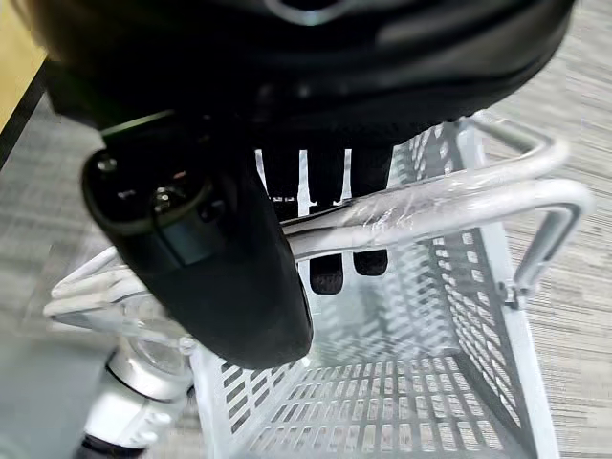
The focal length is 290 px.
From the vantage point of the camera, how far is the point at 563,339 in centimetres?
72.2

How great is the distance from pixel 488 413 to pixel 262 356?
0.214m

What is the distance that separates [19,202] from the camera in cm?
65.0

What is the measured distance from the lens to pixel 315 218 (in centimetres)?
9.2

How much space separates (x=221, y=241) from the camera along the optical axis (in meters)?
0.060

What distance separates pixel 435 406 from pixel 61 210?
81.2cm

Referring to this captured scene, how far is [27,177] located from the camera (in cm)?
67.5

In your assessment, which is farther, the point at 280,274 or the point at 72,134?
the point at 72,134

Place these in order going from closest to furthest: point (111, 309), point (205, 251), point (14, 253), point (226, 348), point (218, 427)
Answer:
point (205, 251) < point (226, 348) < point (111, 309) < point (218, 427) < point (14, 253)

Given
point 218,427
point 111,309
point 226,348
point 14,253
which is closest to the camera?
point 226,348

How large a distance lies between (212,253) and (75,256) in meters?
0.742

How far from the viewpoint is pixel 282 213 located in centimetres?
11.7

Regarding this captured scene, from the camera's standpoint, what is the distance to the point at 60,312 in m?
0.171

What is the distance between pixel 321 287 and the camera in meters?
0.128

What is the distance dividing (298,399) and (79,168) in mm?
760

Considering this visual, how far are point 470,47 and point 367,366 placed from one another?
1.135 ft

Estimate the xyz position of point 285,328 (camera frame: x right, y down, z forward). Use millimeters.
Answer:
(-6, 28, 90)

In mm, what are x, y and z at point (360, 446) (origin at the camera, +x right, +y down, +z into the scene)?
(47, 180, 251)

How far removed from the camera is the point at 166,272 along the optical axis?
6.1 centimetres

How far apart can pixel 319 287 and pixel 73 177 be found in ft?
2.680

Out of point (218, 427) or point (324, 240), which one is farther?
point (218, 427)

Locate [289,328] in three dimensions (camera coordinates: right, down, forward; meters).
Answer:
(-0.005, 0.028, 0.091)
